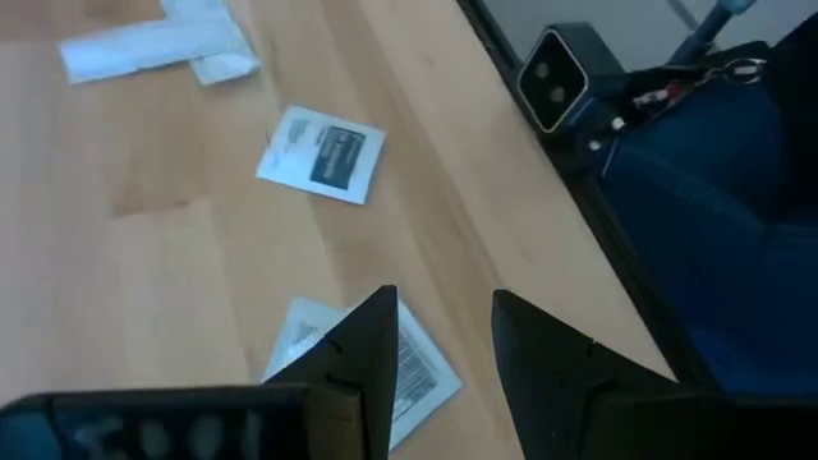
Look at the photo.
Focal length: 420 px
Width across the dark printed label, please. 0.8 inches
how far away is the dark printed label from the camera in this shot 8.8 inches
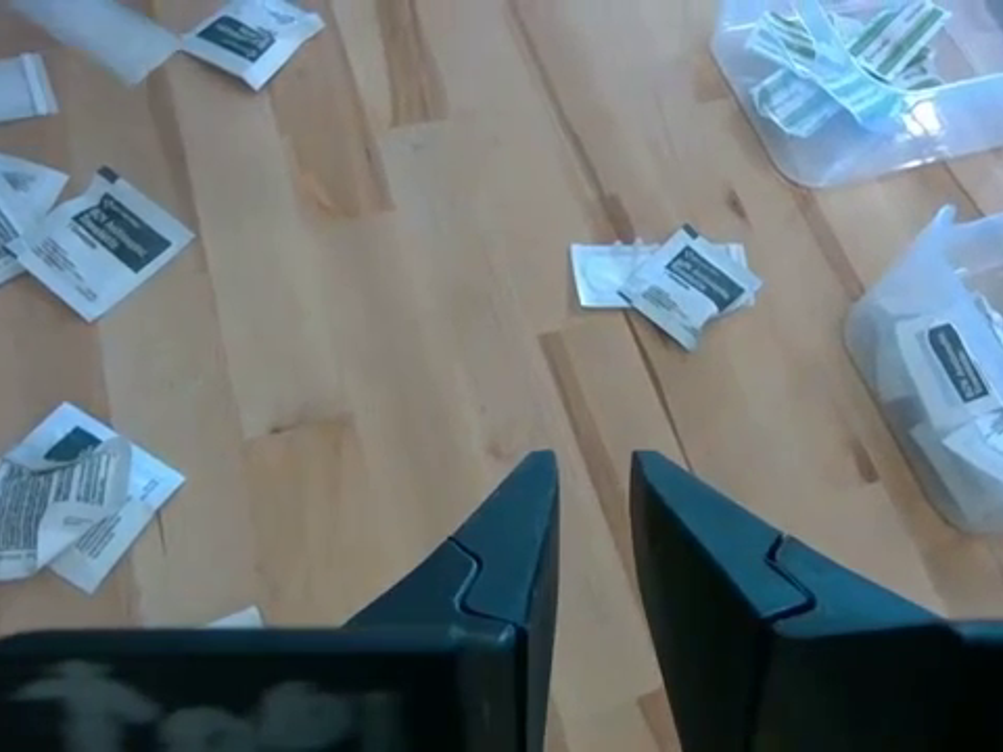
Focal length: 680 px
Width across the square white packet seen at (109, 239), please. 2.1 inches
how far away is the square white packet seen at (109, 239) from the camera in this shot 11.5 inches
